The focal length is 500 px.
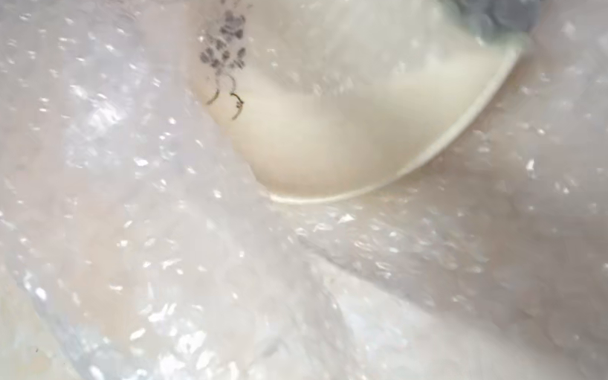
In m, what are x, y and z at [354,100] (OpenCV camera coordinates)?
(0.017, -0.032, 0.202)

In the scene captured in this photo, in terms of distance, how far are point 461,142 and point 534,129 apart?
0.021m

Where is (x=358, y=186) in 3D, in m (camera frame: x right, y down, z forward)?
(0.018, -0.001, 0.190)

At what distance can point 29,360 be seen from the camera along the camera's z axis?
297mm

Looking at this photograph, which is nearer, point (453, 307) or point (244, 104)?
point (453, 307)

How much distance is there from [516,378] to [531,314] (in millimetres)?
18

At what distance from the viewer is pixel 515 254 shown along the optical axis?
0.168 meters

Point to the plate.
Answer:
(335, 73)

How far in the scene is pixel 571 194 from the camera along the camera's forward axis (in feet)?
0.538

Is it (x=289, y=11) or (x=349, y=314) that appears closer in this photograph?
(x=349, y=314)

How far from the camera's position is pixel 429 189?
183 millimetres

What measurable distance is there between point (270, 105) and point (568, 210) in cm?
11.5

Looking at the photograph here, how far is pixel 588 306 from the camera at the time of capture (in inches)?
6.18

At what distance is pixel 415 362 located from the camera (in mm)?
175

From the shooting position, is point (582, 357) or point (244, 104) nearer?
point (582, 357)

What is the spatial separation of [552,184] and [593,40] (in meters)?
0.041

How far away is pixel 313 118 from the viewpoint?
0.689ft

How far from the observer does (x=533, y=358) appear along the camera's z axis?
0.527ft

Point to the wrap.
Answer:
[111,227]
